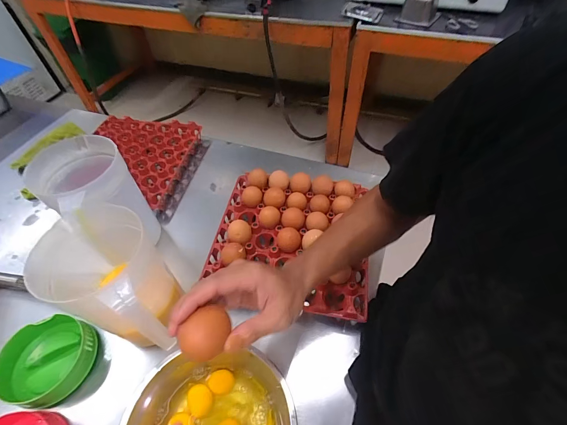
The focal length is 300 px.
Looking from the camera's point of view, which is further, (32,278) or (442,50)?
(442,50)

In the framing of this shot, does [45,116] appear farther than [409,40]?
No

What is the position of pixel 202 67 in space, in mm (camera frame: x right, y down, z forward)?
(-705, -1264, 2588)

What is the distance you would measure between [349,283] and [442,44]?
4.523 feet

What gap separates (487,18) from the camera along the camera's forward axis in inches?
54.19

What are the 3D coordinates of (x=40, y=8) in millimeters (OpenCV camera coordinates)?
(-1583, -1333, 1943)

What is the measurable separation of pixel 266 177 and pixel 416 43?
3.918ft

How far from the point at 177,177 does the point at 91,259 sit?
0.267m

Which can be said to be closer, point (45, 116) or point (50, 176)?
point (50, 176)

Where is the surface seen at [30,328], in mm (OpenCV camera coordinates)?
(-406, 186, 477)

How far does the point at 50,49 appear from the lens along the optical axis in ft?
7.048

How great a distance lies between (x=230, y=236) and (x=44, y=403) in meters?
0.359

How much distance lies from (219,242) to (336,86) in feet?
4.222

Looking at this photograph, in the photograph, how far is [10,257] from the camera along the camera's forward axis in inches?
24.45

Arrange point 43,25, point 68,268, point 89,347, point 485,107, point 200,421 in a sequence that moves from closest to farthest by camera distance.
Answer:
point 200,421
point 89,347
point 68,268
point 485,107
point 43,25

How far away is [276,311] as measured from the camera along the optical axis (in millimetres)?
280

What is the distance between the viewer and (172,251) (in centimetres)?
60.8

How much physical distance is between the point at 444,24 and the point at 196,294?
165.3 centimetres

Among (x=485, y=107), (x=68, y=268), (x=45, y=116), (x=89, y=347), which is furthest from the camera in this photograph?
(x=45, y=116)

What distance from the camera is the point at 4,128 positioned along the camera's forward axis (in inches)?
36.66

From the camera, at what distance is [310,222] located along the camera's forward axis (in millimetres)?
567

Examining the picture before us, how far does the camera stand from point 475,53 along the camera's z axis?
136.4 centimetres

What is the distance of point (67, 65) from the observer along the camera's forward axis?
2236mm
